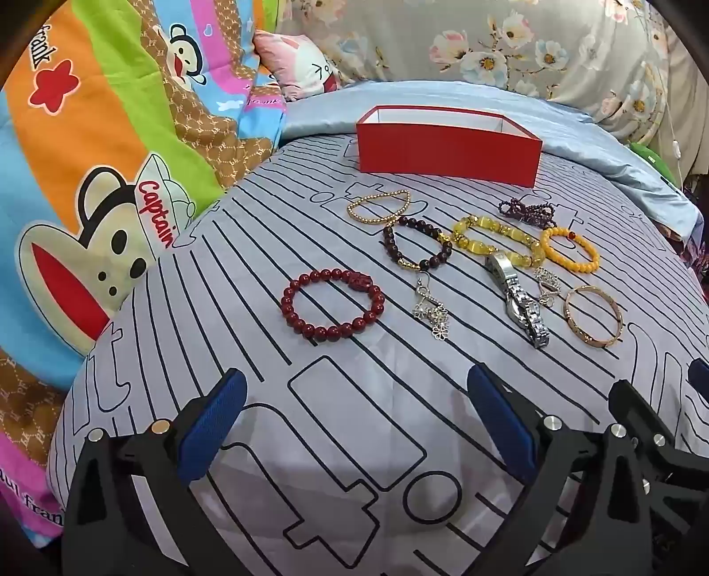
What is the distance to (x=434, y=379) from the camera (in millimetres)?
130

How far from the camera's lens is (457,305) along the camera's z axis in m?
0.164

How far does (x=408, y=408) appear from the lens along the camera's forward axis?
12.1cm

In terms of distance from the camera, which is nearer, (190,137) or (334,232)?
(334,232)

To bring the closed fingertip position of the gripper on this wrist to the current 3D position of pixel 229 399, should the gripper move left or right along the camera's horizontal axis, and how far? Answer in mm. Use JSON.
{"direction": "left", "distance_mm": 51}

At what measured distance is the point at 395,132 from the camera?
10.78 inches

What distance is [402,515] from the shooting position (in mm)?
84

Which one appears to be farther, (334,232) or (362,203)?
(362,203)

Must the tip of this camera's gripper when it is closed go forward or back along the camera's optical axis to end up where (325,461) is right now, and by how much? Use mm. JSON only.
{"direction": "back", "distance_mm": 25}

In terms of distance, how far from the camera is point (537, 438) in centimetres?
5.8

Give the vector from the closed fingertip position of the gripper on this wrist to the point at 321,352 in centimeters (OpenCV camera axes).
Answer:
(-1.8, 0.1, 1.9)

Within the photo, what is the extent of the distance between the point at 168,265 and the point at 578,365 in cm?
34.3

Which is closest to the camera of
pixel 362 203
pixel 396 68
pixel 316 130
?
pixel 362 203

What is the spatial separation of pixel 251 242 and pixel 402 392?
0.182m

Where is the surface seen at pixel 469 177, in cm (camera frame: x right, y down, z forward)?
(14.2, -13.7, 29.9)

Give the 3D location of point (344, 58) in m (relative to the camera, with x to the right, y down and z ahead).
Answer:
(-0.047, -1.025, 0.897)

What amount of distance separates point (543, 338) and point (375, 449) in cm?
11.4

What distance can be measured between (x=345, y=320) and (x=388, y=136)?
0.230 m

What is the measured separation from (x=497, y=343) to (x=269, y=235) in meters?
0.203

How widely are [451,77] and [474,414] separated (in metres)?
1.310

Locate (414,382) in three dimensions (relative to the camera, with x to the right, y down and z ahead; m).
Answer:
(0.030, 0.048, 0.131)

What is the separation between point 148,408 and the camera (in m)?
0.122

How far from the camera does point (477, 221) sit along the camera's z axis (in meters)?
0.221

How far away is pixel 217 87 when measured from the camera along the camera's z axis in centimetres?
45.6

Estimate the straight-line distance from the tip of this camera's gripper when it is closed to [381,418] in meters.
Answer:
0.032

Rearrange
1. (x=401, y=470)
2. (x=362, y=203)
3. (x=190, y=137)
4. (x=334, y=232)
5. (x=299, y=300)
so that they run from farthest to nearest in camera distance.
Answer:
(x=190, y=137) → (x=362, y=203) → (x=334, y=232) → (x=299, y=300) → (x=401, y=470)

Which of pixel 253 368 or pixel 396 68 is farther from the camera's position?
pixel 396 68
